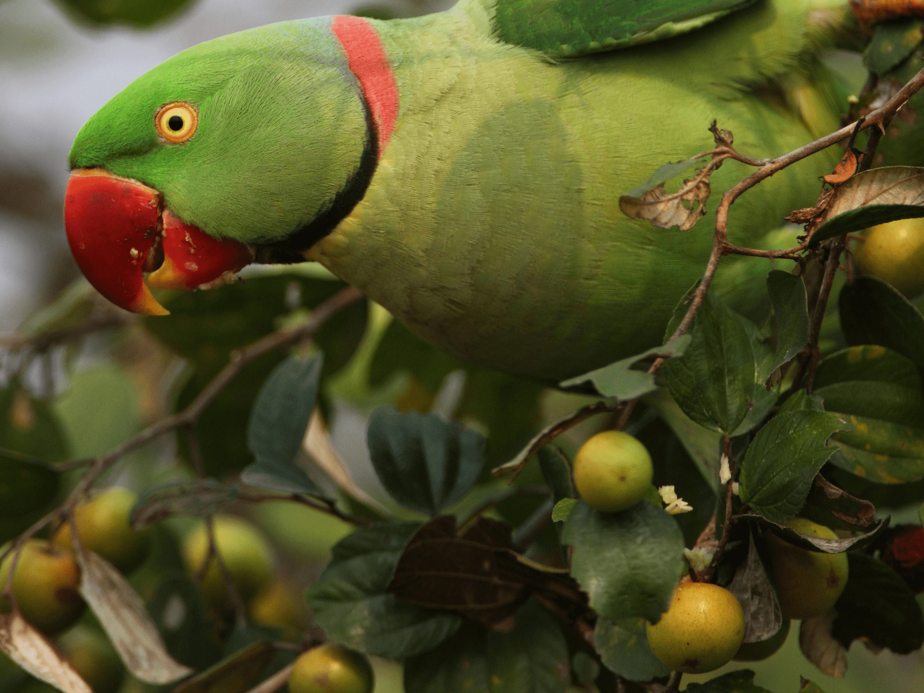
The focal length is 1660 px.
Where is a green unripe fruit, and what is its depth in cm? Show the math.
Position in the image: (806, 572)
Edges: (791, 520), (817, 615)
Size in pixels = √((817 - 791)² + (615 - 520)²) = 98 px
Actual size ≈ 2.2 cm
Depth = focal length × actual size / size in pixels = 1660 × 2.2 / 98 = 37.3 cm
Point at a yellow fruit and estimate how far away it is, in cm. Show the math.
Position in the image: (40, 586)
Edges: (4, 556), (77, 618)
Size in pixels = √((77 - 4)² + (618 - 556)²) = 96 px
Actual size ≈ 2.6 cm
Depth = focal length × actual size / size in pixels = 1660 × 2.6 / 96 = 45.0 cm
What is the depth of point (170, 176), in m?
0.436
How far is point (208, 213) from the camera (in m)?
0.434
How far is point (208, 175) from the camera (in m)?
0.433
